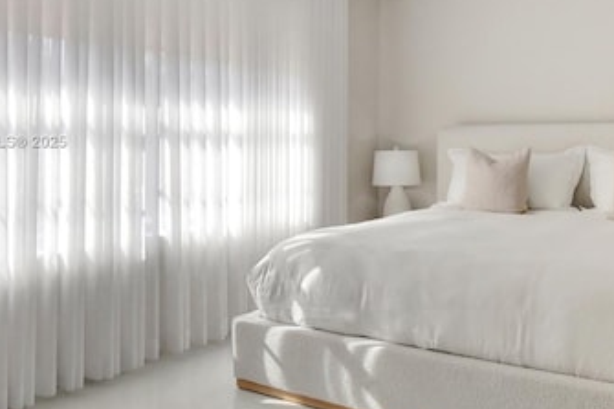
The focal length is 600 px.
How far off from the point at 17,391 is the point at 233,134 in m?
1.65

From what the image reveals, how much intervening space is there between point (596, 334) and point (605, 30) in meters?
2.71

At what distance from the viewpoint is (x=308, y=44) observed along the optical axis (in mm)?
4164

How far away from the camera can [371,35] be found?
16.2 feet

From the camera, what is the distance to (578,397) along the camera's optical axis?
193cm

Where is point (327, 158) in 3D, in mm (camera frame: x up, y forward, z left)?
(343, 4446, -161)

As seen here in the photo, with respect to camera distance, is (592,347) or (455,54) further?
(455,54)

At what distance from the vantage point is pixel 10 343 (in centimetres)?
283

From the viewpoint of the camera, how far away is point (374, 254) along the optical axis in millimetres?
2546

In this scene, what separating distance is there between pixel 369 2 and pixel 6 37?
2.97 m

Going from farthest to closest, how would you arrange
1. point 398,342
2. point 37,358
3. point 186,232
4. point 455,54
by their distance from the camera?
point 455,54, point 186,232, point 37,358, point 398,342

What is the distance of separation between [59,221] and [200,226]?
0.81m

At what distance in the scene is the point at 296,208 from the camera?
424 cm

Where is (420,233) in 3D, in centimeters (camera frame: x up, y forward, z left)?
(-13, 277, -53)

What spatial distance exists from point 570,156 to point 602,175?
273 millimetres

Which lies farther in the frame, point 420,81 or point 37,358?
point 420,81

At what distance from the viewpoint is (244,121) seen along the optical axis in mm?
3780

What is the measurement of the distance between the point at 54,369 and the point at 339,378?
1.28 metres

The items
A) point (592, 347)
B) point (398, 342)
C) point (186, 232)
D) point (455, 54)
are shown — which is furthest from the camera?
point (455, 54)

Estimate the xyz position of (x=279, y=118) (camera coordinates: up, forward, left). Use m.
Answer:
(0.58, 4.04, 0.17)

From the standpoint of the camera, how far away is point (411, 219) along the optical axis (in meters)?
3.29

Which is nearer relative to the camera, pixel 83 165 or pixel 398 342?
pixel 398 342

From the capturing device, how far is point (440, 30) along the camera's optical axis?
4633 millimetres
